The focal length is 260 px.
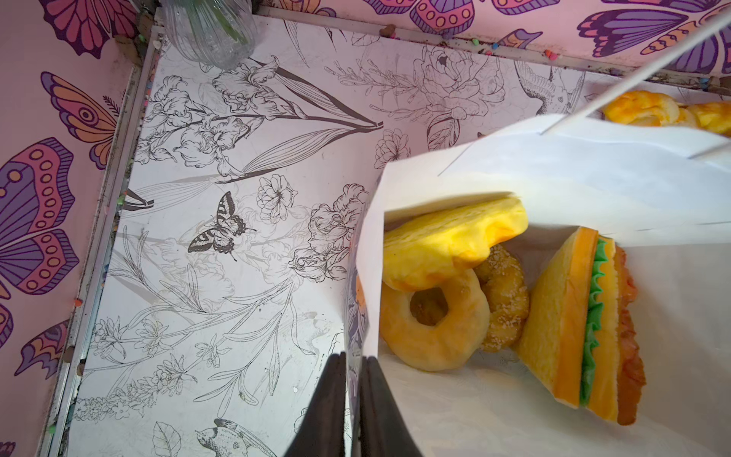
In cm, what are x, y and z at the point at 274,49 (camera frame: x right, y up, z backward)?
(-12.1, 24.1, -38.0)

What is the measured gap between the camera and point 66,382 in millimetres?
333

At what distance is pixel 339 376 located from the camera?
0.082 m

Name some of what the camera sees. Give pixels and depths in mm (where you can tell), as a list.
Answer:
- layered sandwich [569, 315]: 185 mm
- ring roll [435, 344]

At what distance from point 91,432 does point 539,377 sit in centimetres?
50.0

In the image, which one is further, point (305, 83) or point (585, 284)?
point (305, 83)

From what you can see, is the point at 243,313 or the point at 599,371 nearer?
the point at 599,371

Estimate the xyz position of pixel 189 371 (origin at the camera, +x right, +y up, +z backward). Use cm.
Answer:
(-21.4, -17.7, -32.8)

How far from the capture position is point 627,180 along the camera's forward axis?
130 mm

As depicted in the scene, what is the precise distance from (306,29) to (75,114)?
0.335 m

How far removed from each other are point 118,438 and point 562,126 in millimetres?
518

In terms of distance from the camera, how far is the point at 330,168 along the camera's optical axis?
1.194 ft

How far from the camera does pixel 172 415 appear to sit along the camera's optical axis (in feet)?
1.058

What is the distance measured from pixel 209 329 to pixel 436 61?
47.9cm

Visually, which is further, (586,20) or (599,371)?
(586,20)

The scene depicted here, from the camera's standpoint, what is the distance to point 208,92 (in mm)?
369

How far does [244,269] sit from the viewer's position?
1.129 feet

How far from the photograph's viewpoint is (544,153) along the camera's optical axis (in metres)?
0.115
